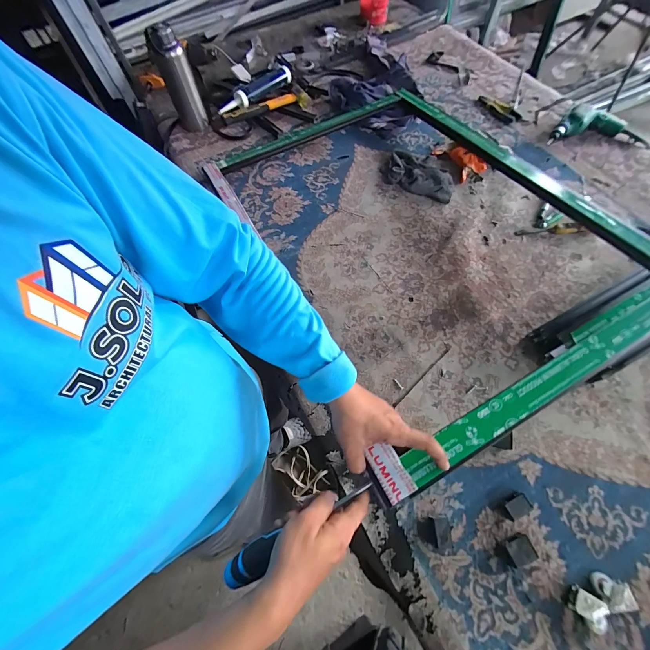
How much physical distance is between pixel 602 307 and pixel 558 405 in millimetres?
227

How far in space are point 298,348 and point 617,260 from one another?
2.813ft

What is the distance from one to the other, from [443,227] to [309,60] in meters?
0.944

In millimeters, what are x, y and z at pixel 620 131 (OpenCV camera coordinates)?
(943, -618, 934)

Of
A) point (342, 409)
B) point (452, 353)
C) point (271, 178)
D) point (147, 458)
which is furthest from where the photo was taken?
point (271, 178)

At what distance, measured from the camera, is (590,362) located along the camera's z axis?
440mm

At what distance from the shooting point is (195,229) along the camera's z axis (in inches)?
10.91

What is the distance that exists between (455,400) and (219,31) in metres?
1.944

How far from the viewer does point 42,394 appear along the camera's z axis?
0.171 metres

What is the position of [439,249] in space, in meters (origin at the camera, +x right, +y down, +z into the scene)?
(0.290, -0.191, 0.742)

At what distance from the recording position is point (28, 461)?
6.72 inches

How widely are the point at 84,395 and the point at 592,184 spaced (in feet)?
4.070

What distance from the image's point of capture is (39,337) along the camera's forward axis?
16.5 centimetres

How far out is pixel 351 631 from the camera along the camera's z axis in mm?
1017

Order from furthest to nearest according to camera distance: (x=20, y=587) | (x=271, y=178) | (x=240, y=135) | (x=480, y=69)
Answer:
1. (x=480, y=69)
2. (x=240, y=135)
3. (x=271, y=178)
4. (x=20, y=587)

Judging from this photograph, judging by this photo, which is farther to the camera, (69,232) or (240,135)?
(240,135)

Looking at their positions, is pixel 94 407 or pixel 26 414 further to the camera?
pixel 94 407

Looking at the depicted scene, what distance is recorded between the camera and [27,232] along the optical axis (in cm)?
15.6

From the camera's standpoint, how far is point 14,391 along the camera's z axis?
157 millimetres

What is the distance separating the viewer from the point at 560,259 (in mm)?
731

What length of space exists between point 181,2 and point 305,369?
203.6 centimetres

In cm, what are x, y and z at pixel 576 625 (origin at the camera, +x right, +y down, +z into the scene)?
(37.9, 45.4, 44.1)

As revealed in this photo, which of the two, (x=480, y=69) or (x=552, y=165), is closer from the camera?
(x=552, y=165)
